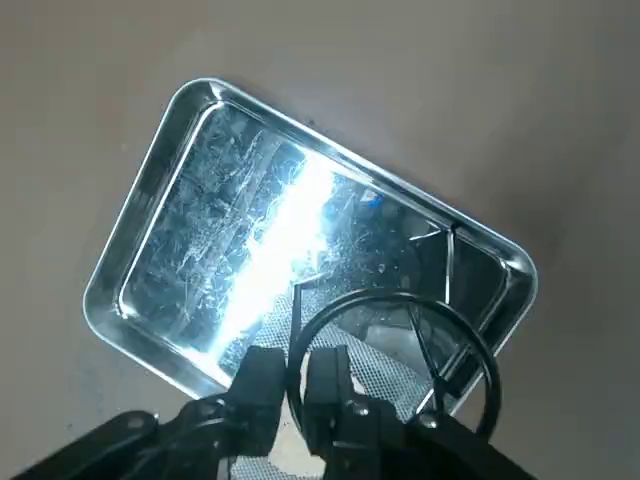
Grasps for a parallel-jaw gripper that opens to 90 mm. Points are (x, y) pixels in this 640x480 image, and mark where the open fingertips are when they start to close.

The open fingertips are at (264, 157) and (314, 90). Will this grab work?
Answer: Yes

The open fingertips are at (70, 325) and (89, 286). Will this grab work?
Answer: No

